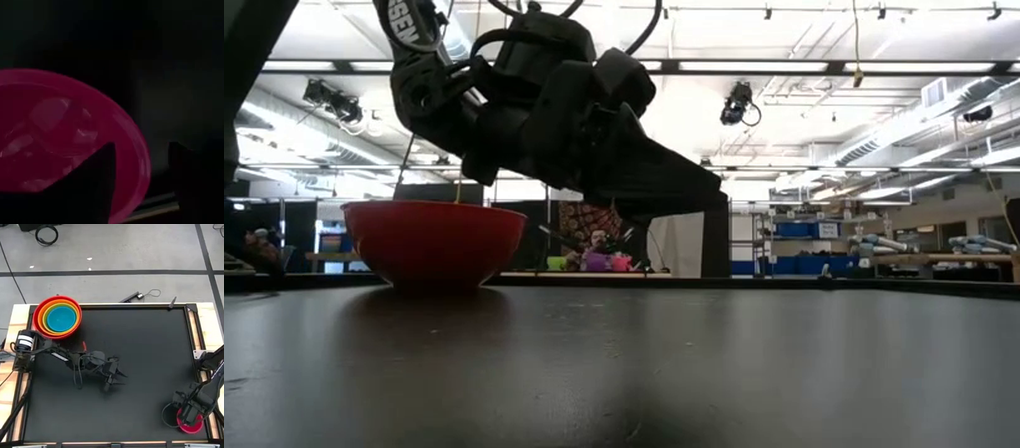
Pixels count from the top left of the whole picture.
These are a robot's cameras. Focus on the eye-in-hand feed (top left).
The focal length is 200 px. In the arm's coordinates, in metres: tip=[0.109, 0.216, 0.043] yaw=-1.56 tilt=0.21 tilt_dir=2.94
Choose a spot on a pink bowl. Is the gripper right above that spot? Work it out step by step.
Pink bowl: pixel (36, 131)
Where the gripper would land: (142, 143)
Gap right in the image ~ -0.074 m
Gap up in the image ~ -0.014 m (measured in the arm's xy plane; from this camera angle, the point appears above the landing spot)
Image right, in the arm's axes = (cos(yaw), sin(yaw)) = (cos(-1.56), sin(-1.56)) = (0.011, -1.000)
Image up, in the arm's axes = (-sin(yaw), cos(yaw)) = (1.000, 0.011)
Move = gap right * image right + gap up * image up = -0.074 * (0.011, -1.000) + (-0.014) * (1.000, 0.011) = (-0.015, 0.074) m
New position = tip + move = (0.109, 0.216) + (-0.015, 0.074) = (0.094, 0.290) m
Distance to move = sqrt((-0.015)**2 + 0.074**2) = 0.076 m
Lined up (within 0.02 m)? 0.076 >= 0.02, so no
